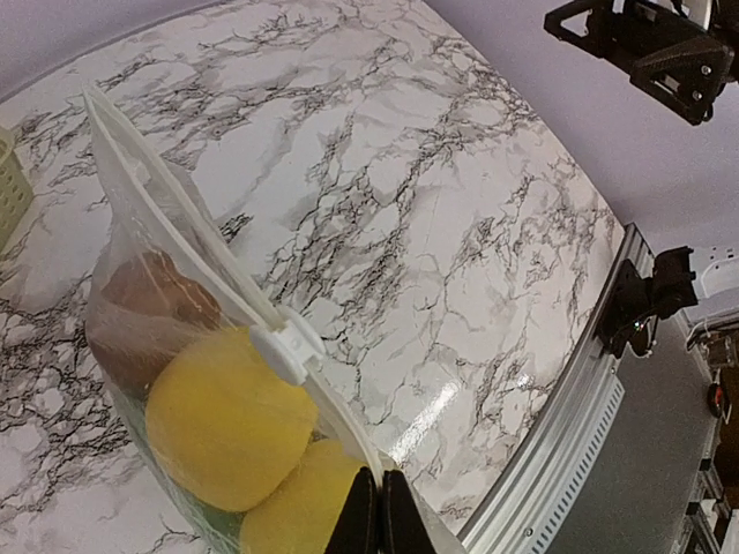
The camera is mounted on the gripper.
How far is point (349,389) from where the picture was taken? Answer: 0.35 metres
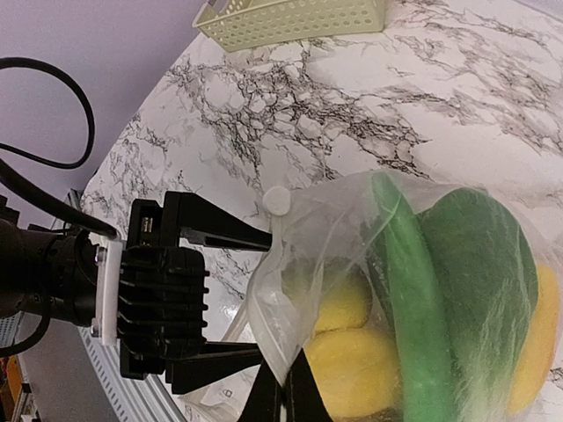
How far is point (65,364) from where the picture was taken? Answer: 0.46 metres
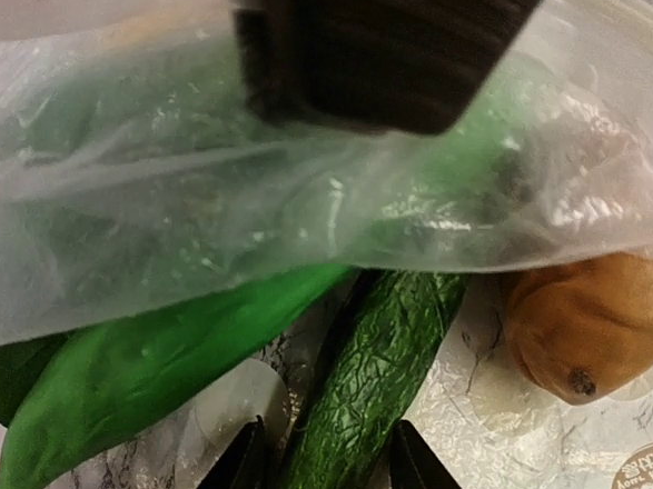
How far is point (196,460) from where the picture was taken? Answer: 0.09 metres
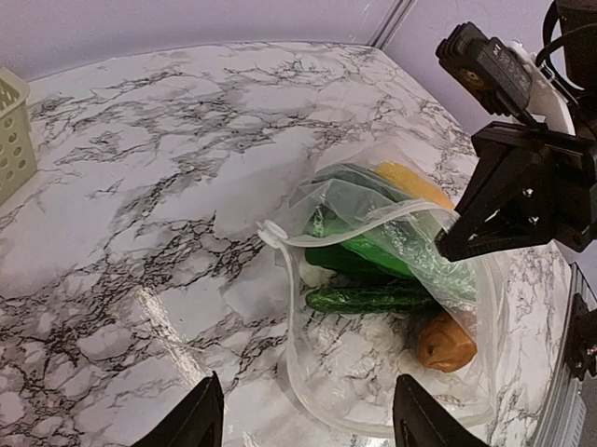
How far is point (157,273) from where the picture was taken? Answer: 0.22 metres
